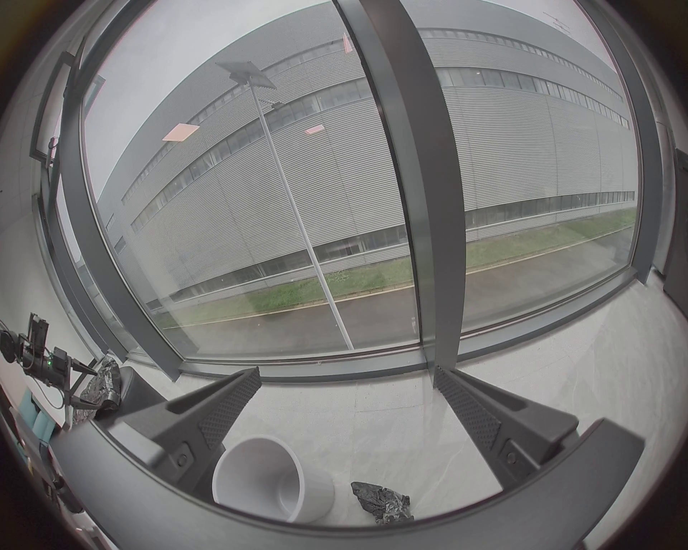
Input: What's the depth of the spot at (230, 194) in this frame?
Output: Approximately 17.1 inches.
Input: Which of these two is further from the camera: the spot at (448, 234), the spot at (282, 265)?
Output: The spot at (282, 265) is deeper.
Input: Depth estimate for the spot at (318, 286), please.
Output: Estimated at 22.0 inches.
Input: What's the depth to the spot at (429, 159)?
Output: Around 9.0 inches.
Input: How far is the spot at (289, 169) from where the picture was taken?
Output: Maybe 15.8 inches.
